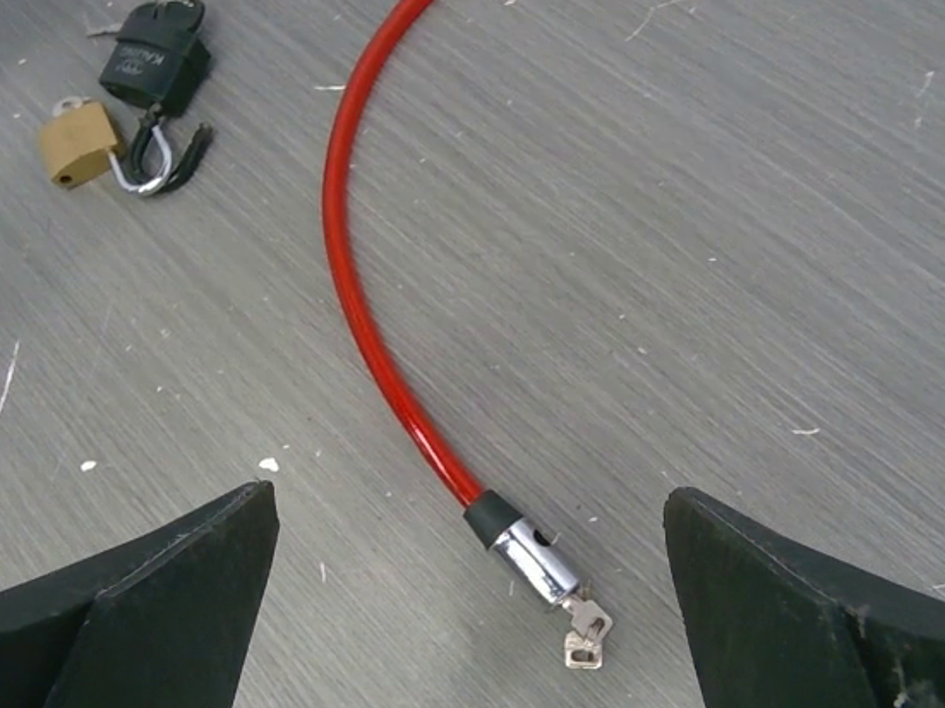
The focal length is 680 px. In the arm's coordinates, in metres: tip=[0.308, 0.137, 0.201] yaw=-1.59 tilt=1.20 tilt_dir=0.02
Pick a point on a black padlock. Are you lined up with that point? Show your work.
Black padlock: at (156, 67)
Going straight down, the gripper lands at: (510, 579)
Gap right in the image ≈ -0.212 m
Gap up in the image ≈ 0.305 m
Image right, in the arm's axes = (cos(yaw), sin(yaw)) = (cos(-1.59), sin(-1.59)) = (-0.019, -1.000)
Image up, in the arm's axes = (-sin(yaw), cos(yaw)) = (1.000, -0.019)
Move = gap right * image right + gap up * image up = -0.212 * (-0.019, -1.000) + 0.305 * (1.000, -0.019) = (0.309, 0.206) m
New position = tip + move = (0.308, 0.137) + (0.309, 0.206) = (0.617, 0.343) m
Distance to move = sqrt(0.309^2 + 0.206^2) = 0.371 m
Lined up (within 0.02 m)? 0.371 >= 0.02, so no
